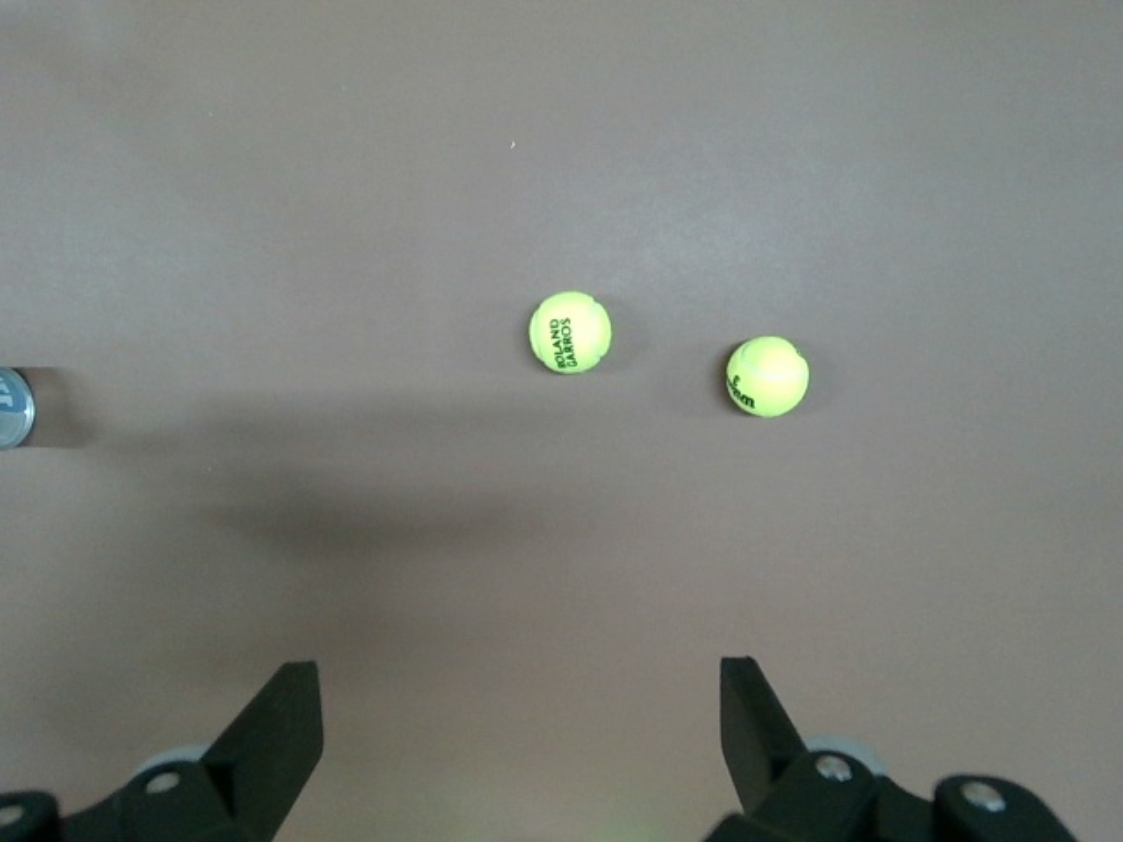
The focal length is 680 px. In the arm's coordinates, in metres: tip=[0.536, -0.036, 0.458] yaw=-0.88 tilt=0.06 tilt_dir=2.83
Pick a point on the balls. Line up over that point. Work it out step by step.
Balls: at (572, 332)
Going straight down, the gripper lands at: (572, 415)
Gap right in the picture ≈ 0.003 m
Gap up in the picture ≈ 0.076 m
Picture right, in the arm's axes = (cos(yaw), sin(yaw)) = (cos(-0.88), sin(-0.88)) = (0.637, -0.771)
Picture up, in the arm's axes = (-sin(yaw), cos(yaw)) = (0.771, 0.637)
Move = gap right × picture right + gap up × picture up = 0.003 × (0.637, -0.771) + 0.076 × (0.771, 0.637) = (0.061, 0.046) m
Target = tip + move = (0.536, -0.036) + (0.061, 0.046) = (0.597, 0.010) m
Length of the move = √(0.061² + 0.046²) = 0.076 m
Already lined up (within 0.02 m)? 0.076 ≥ 0.02, so no
